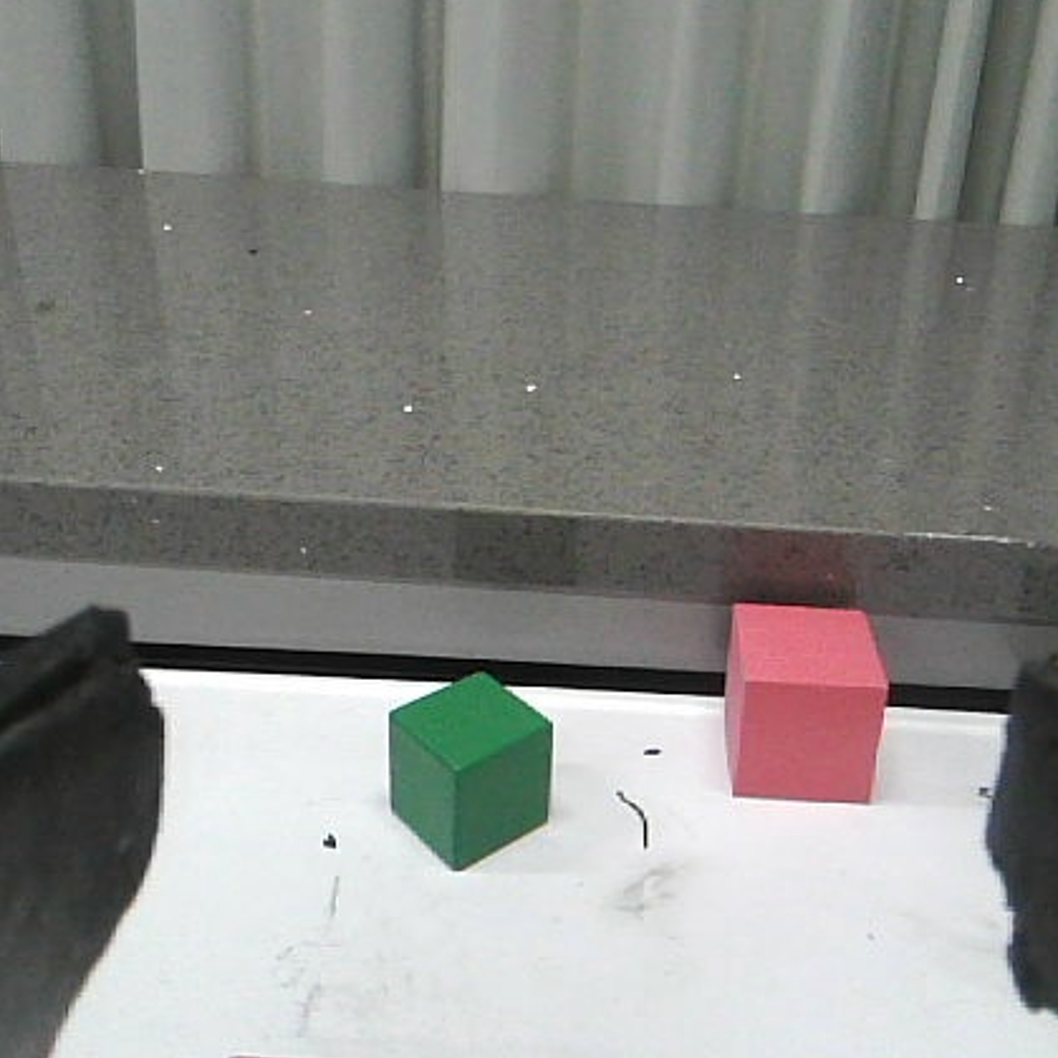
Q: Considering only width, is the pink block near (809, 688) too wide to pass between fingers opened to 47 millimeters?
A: Yep.
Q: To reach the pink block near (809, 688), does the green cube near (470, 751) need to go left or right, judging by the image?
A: right
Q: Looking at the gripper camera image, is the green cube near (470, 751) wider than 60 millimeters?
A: Yep.
